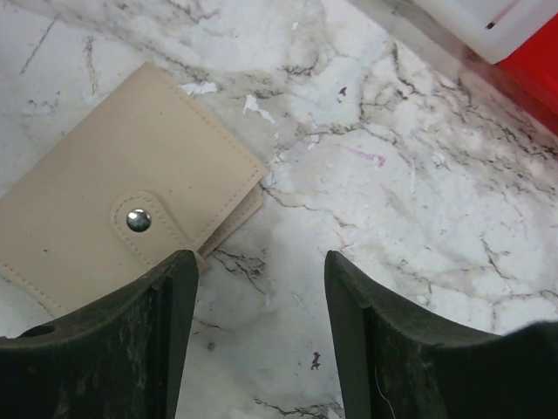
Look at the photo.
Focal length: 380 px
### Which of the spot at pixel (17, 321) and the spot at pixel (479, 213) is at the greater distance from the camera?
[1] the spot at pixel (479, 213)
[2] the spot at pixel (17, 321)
1

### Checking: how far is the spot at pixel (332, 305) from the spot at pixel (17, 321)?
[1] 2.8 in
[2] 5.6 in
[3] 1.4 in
2

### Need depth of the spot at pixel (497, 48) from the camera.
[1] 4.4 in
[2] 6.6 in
2

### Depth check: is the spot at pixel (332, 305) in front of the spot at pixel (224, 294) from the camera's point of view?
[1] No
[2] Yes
2

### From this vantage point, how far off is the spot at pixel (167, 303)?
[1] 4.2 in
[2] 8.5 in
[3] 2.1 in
1

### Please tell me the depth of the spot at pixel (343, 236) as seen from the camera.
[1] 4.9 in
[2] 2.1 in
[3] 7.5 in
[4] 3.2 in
3

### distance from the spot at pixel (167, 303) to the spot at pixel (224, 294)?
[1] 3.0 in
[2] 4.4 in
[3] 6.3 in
1

